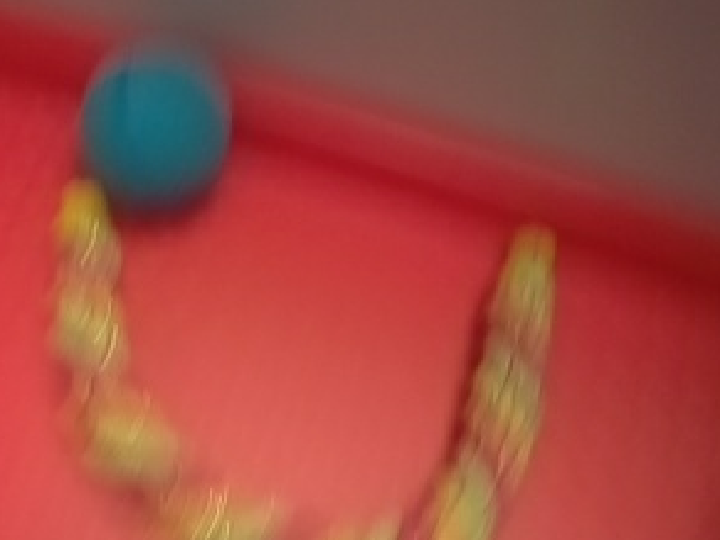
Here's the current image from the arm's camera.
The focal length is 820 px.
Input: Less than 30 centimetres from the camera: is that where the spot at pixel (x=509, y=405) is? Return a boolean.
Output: true
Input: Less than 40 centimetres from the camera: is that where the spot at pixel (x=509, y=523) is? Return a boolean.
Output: true
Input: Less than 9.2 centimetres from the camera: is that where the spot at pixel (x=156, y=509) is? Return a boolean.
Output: false
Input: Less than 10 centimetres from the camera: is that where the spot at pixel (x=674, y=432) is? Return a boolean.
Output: false
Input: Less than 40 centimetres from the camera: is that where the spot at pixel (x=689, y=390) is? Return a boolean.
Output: true
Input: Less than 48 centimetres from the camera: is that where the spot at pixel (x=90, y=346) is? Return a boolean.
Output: true
